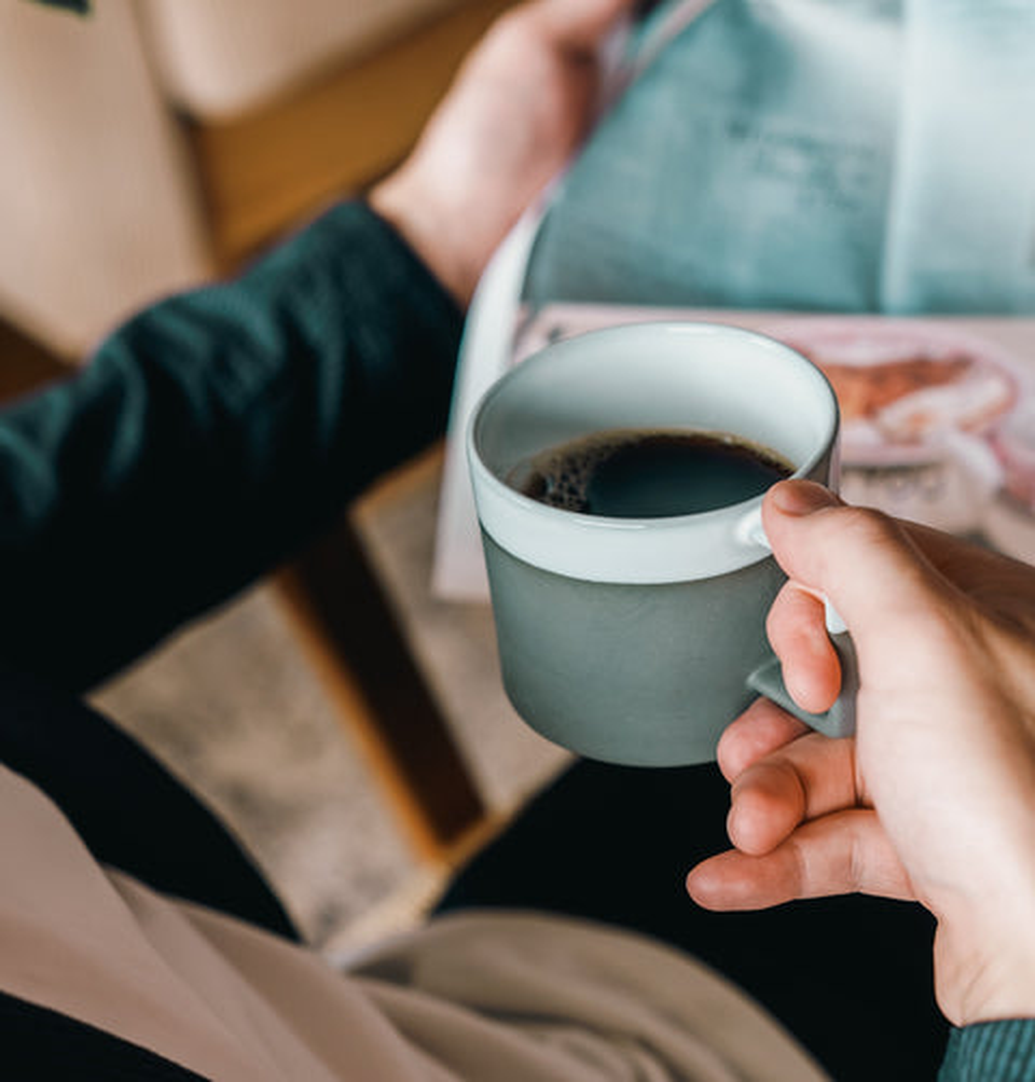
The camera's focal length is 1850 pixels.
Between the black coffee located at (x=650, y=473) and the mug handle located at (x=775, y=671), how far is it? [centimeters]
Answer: 6.6 cm or so.
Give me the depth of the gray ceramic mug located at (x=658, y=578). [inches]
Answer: 16.0 in.
